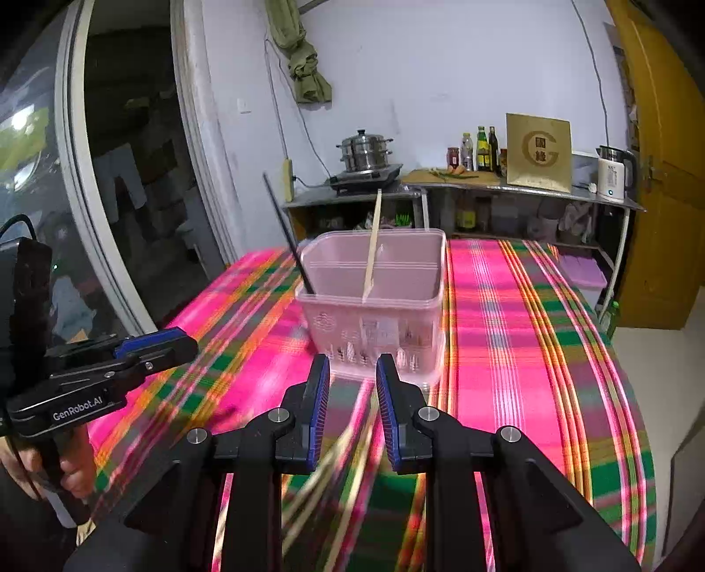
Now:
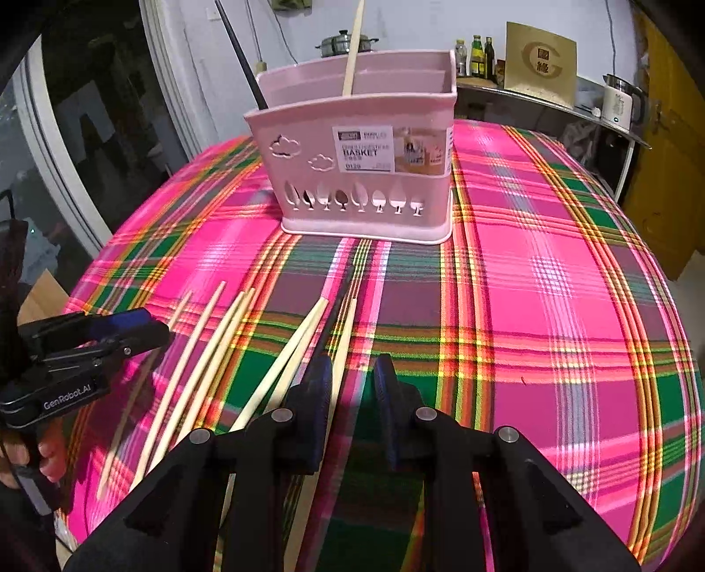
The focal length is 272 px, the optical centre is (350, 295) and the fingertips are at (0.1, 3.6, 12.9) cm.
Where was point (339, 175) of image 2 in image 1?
[362, 344]
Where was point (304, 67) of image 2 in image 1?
[337, 241]
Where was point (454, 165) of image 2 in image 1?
[451, 306]
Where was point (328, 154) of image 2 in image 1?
[355, 331]
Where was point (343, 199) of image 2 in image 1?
[365, 357]
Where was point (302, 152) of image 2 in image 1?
[337, 327]
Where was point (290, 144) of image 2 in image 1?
[329, 321]
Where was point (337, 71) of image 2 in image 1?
[361, 257]
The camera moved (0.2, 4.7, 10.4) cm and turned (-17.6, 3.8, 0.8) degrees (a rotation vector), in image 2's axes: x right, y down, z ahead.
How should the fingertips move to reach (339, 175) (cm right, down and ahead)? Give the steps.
Match in image 1: (362, 344)
Lens distortion: too large to triangulate
Estimated depth ~ 17.5 cm
Right of the camera ~ -0.8 cm
Down from the camera ~ -8.3 cm
Offset = (right, down, depth) - fingertips = (-0.8, -8.3, 17.5) - (0.1, 3.6, 12.9) = (-0.9, -11.9, 4.6) cm
Between the fingers? no
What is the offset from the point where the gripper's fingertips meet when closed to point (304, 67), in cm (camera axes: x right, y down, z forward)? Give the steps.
Match in image 1: (337, 241)
Lens distortion: too large to triangulate
Estimated depth ~ 18.1 cm
Right of the camera ~ -4.2 cm
Down from the camera ~ -21.0 cm
Offset = (right, down, depth) - fingertips = (-4.2, -21.0, 18.1) - (0.1, 3.6, 12.9) = (-4.3, -24.6, 5.2) cm
Between the fingers? no
